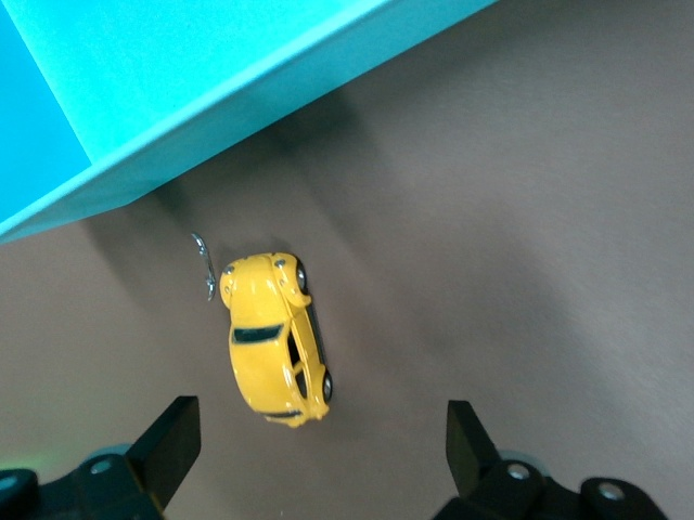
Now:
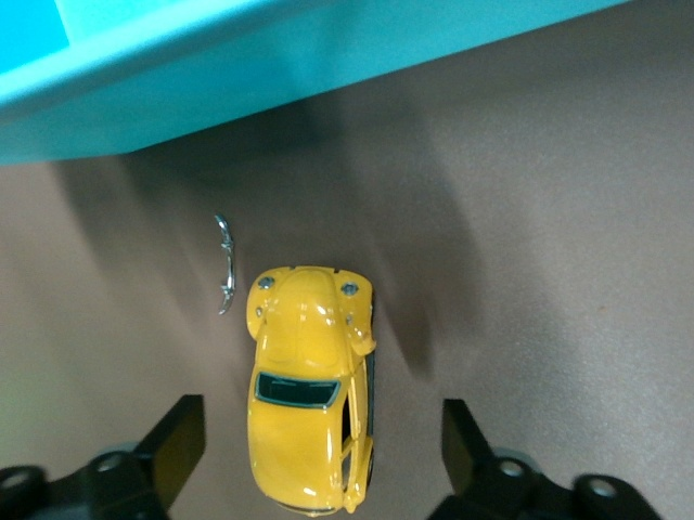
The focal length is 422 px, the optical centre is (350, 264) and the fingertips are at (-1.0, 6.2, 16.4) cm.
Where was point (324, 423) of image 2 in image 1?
[276, 350]
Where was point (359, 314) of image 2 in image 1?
[289, 278]
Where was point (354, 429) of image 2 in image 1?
[301, 355]
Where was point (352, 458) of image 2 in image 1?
[306, 375]
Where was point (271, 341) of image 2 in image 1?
[237, 307]
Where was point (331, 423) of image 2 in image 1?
[281, 349]
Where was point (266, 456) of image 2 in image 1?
[246, 379]
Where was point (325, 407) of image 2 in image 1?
[276, 341]
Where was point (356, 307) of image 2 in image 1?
[285, 274]
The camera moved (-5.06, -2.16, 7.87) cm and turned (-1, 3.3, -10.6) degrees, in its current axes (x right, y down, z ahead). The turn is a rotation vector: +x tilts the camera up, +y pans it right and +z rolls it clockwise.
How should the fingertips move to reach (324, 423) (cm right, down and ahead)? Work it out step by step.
In image 1: (276, 350)
Lens distortion: small
Corrected for the turn = (276, 350) rotated by (1, -3.3, 10.6) degrees = (237, 326)
Disparity in y = 326 - 423 = -97 px
Pixels from centre = 326 - 264 = 62 px
Depth = (focal length * move down - pixels from centre * move ahead) / disparity = (422 * (-2.16) - 62 * 7.87) / (-97) = (-911.52 - 487.94) / (-97) = -1399.46 / (-97) = 14.4 cm
Right of the camera = (x - centre x) * depth / focal length = (324 - 350) * 14.4 / 422 = -0.9 cm
Down from the camera = (y - centre y) * depth / focal length = (423 - 264) * 14.4 / 422 = 5.4 cm
From the fingertips = (right, down, depth) - fingertips = (-0.9, 5.4, 14.4) - (-1.0, 6.2, 16.4) = (0.1, -0.8, -2.0) cm
Between the fingers? yes
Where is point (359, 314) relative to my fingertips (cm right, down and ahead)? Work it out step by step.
In image 1: (289, 278)
Lens distortion: small
Corrected for the turn = (289, 278) rotated by (1, -3.3, 10.6) degrees = (263, 257)
Disparity in x = 263 - 359 = -96 px
Pixels from centre = 263 - 350 = -87 px
Depth = (focal length * move right - pixels from centre * move ahead) / disparity = (422 * (-5.06) - (-87) * 7.87) / (-96) = (-2135.32 - (-684.69)) / (-96) = -1450.63 / (-96) = 15.1 cm
Right of the camera = (x - centre x) * depth / focal length = (359 - 350) * 15.1 / 422 = 0.3 cm
Down from the camera = (y - centre y) * depth / focal length = (314 - 264) * 15.1 / 422 = 1.8 cm
From the fingertips = (right, down, depth) - fingertips = (0.3, 1.8, 15.1) - (-1.0, 6.2, 16.4) = (1.3, -4.4, -1.3) cm
Between the fingers? no
